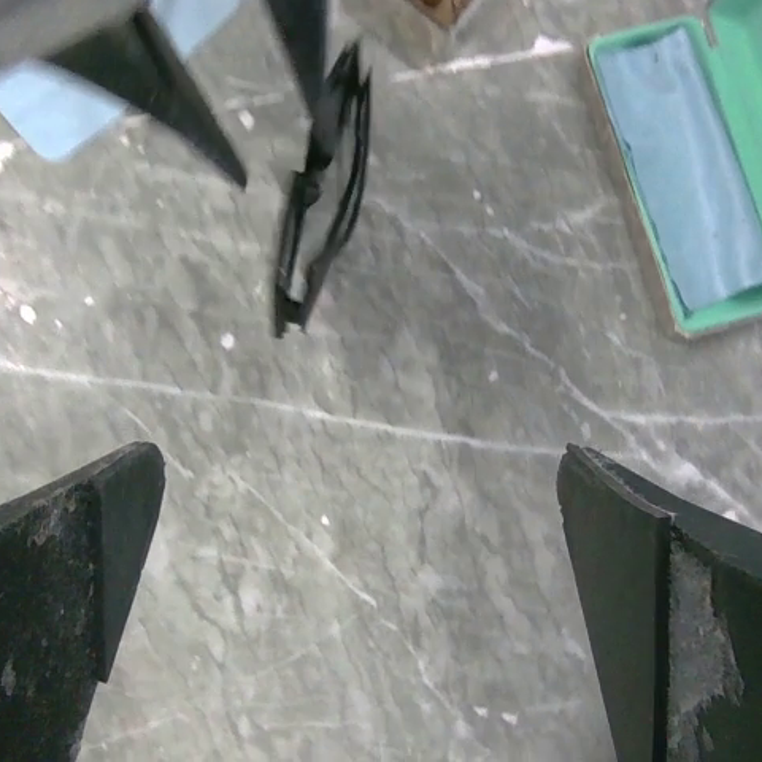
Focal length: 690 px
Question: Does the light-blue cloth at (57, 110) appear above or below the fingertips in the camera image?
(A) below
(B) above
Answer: B

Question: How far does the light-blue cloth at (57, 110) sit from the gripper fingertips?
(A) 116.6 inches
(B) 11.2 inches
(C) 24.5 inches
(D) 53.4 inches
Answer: B

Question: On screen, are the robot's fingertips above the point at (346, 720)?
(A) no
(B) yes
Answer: B

